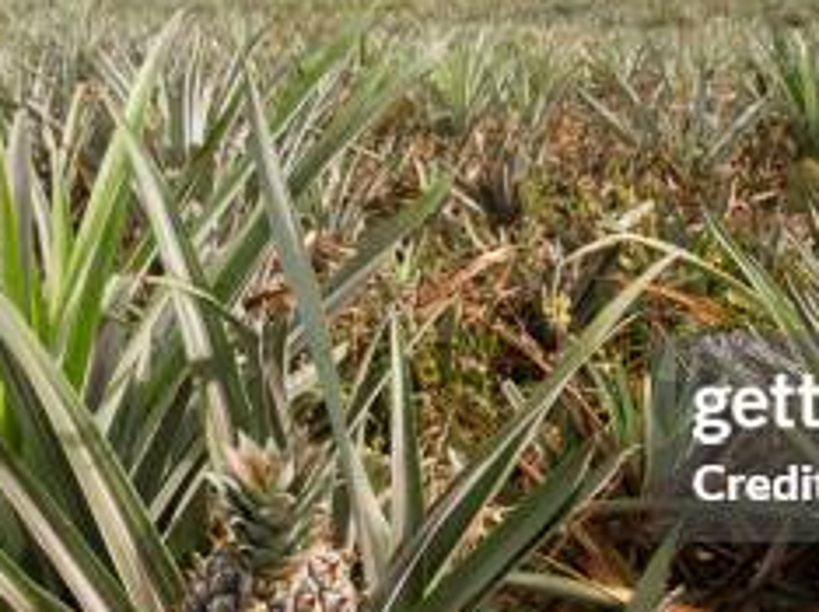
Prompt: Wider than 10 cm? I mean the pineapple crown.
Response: nope

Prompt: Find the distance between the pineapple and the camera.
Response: 73.3 cm

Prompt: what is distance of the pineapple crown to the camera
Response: 72.7 cm

